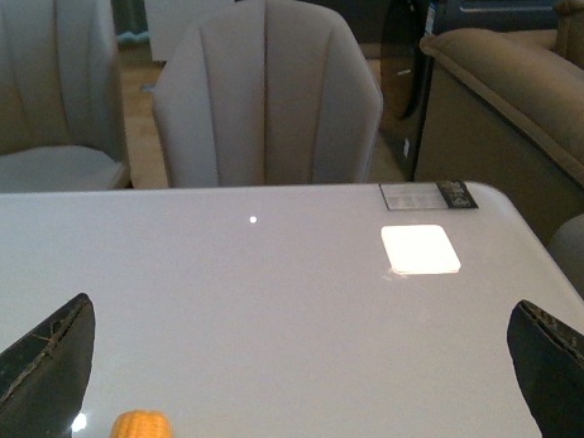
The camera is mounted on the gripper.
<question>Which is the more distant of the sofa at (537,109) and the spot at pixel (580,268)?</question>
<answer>sofa at (537,109)</answer>
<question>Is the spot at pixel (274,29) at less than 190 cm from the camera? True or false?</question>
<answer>true</answer>
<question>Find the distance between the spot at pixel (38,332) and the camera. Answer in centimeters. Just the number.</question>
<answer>8.4</answer>
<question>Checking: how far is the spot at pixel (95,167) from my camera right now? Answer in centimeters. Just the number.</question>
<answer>146.6</answer>
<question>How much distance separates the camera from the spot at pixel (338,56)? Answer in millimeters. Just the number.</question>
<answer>1026</answer>
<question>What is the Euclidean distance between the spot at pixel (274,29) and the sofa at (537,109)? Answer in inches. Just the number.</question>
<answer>27.6</answer>
